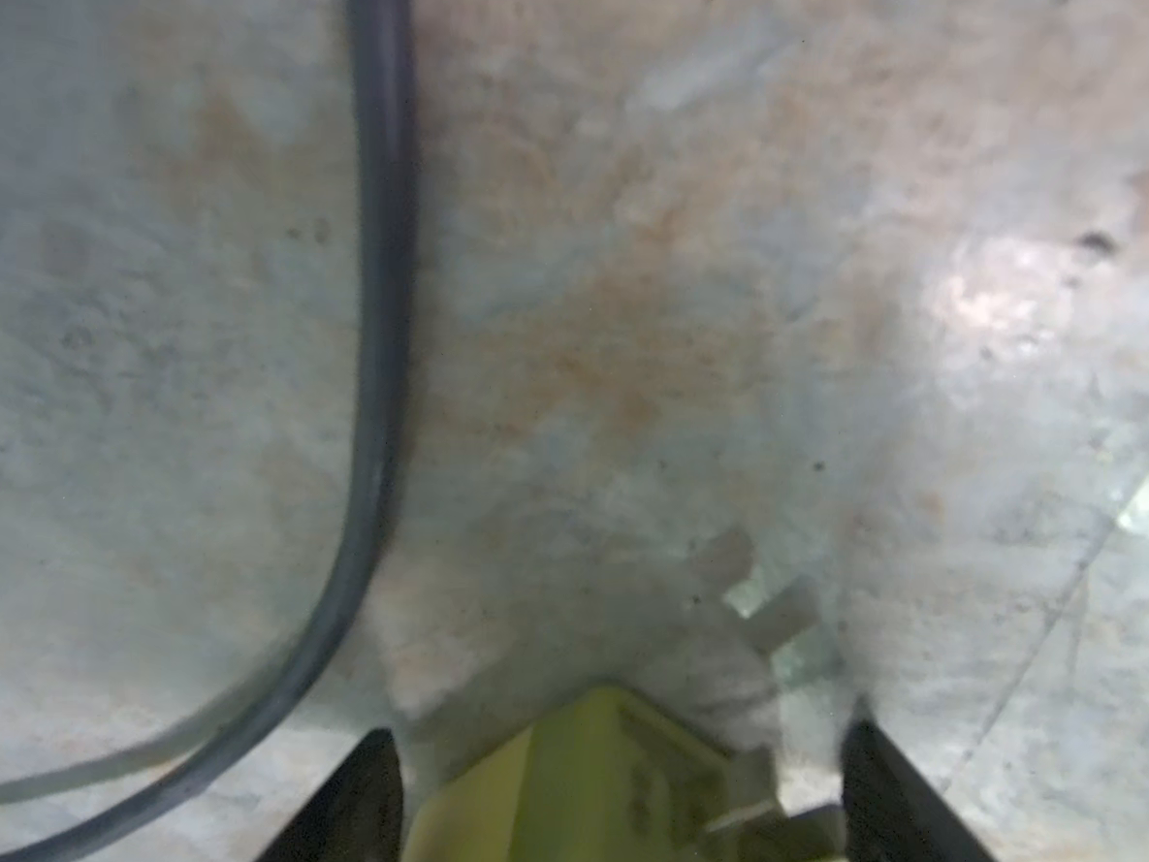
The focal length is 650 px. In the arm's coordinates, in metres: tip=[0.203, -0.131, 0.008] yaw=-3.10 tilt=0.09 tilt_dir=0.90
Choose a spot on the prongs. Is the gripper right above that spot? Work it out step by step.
Prongs: at (784, 844)
Where the gripper would land: (624, 742)
Offset right in the picture ≈ 0.023 m
Offset up in the picture ≈ -0.005 m
Picture right, in the arm's axes = (cos(yaw), sin(yaw)) = (cos(-3.10), sin(-3.10)) = (-0.999, -0.042)
Picture up, in the arm's axes = (-sin(yaw), cos(yaw)) = (0.042, -0.999)
Move = offset right × picture right + offset up × picture up = 0.023 × (-0.999, -0.042) + (-0.005) × (0.042, -0.999) = (-0.023, 0.004) m
Goal = tip + move = (0.203, -0.131) + (-0.023, 0.004) = (0.180, -0.127) m
Distance to move = √((-0.023)² + 0.004²) = 0.023 m
Lined up (within 0.02 m)? 0.023 ≥ 0.02, so no
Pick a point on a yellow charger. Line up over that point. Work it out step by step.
Yellow charger: at (613, 826)
Where the gripper would land: (624, 742)
Offset right in the picture ≈ 0.000 m
Offset up in the picture ≈ 0.015 m (as if seen from straight overhead; perspective puts the point's pixel below the landing spot)
Picture right, in the arm's axes = (cos(yaw), sin(yaw)) = (cos(-3.10), sin(-3.10)) = (-0.999, -0.042)
Picture up, in the arm's axes = (-sin(yaw), cos(yaw)) = (0.042, -0.999)
Move = offset right × picture right + offset up × picture up = 0.000 × (-0.999, -0.042) + 0.015 × (0.042, -0.999) = (0.001, -0.015) m
Goal = tip + move = (0.203, -0.131) + (0.001, -0.015) = (0.204, -0.146) m
Distance to move = √(0.001² + (-0.015)²) = 0.015 m
Already lined up (within 0.02 m)? 0.015 < 0.02, so yes
